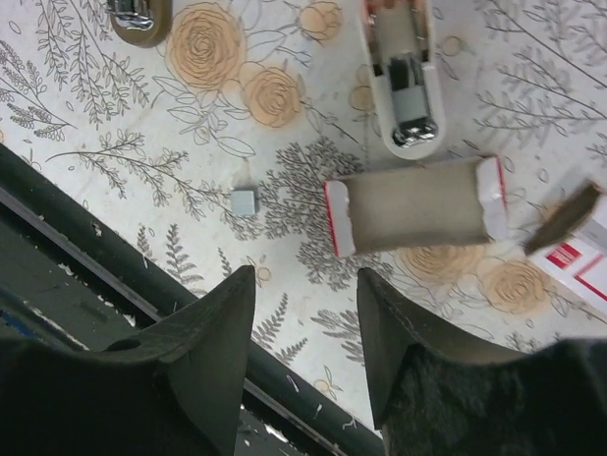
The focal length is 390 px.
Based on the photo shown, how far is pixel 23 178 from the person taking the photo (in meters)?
0.230

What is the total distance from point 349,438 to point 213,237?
0.151 m

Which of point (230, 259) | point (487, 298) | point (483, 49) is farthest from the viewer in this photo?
point (230, 259)

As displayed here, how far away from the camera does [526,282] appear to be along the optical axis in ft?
0.591

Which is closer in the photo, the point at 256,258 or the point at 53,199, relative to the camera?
the point at 256,258

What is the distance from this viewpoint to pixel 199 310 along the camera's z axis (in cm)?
9.9

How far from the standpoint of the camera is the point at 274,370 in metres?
0.238

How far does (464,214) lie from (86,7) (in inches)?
8.26

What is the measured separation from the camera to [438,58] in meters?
0.164

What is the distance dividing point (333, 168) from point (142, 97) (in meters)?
0.104

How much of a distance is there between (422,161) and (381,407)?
116mm

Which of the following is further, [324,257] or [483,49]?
[324,257]

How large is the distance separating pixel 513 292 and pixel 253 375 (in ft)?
0.513

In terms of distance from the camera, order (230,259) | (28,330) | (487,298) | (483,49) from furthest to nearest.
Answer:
(28,330) → (230,259) → (487,298) → (483,49)

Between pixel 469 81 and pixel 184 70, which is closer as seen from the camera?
pixel 469 81

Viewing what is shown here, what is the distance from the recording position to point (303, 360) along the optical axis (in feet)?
0.709

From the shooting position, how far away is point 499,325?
0.188 meters

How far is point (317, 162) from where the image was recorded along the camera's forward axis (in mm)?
186

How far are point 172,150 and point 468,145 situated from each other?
0.145 meters

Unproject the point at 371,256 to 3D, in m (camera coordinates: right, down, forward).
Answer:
(0.034, 0.014, 0.193)

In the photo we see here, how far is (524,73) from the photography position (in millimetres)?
159

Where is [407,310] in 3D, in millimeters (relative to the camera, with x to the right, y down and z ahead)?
(26, 21, 98)

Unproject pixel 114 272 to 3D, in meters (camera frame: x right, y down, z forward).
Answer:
(-0.117, 0.028, 0.238)
